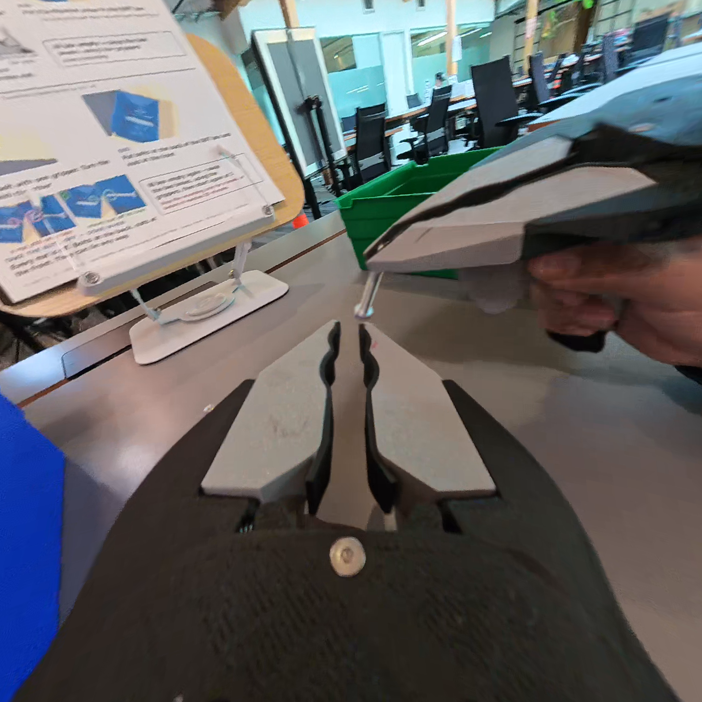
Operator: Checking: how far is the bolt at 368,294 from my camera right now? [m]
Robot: 0.149 m
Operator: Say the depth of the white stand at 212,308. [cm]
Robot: 43.4 cm
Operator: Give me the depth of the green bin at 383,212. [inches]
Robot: 13.9 in
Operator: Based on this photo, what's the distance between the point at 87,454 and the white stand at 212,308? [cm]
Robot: 23.3 cm
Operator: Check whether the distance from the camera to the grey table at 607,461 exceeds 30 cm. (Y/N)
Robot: N
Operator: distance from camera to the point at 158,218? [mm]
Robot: 309 mm
